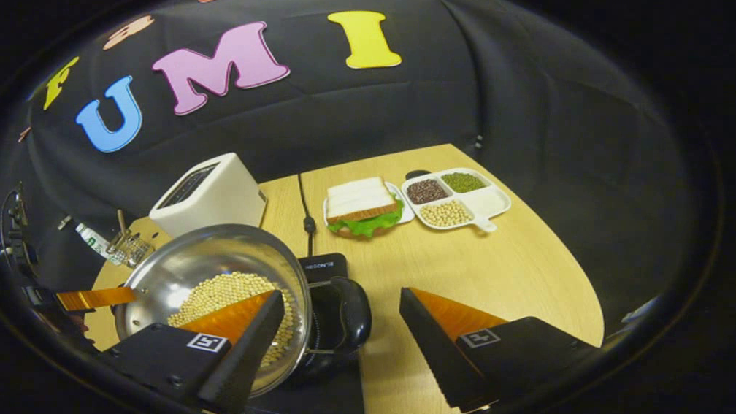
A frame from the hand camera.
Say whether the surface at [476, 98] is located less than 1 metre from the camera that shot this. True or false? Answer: True
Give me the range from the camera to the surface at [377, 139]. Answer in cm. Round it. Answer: Roughly 68 centimetres from the viewpoint.
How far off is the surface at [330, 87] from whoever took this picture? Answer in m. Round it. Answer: About 0.54 metres.
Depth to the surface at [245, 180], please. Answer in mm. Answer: 364 millimetres.
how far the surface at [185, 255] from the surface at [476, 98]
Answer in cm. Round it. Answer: That's roughly 94 centimetres.
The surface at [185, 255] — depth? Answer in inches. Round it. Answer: It's 7 inches away.
